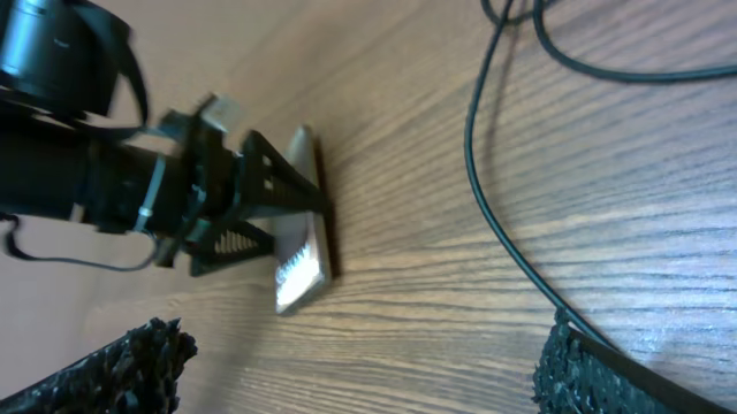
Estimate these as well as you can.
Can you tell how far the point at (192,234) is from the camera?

25.3 centimeters.

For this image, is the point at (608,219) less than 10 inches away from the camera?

Yes

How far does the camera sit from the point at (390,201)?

Maybe 27.4 centimeters.

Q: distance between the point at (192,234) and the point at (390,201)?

About 13.9 centimeters, straight-line.

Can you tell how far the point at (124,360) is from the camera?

About 7.3 centimeters.

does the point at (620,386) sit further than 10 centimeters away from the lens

No

